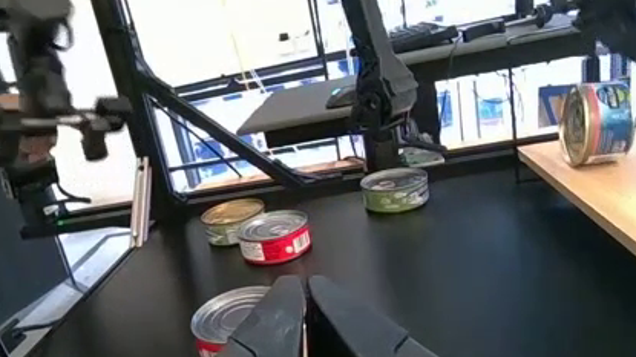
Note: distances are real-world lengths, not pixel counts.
Measure how far point (299, 32) and point (483, 256) are from each other.
Answer: 219.5 cm
From the camera, how far is point (483, 256)?
Answer: 50.0 cm
depth from camera for point (281, 74)
Answer: 258.5 cm
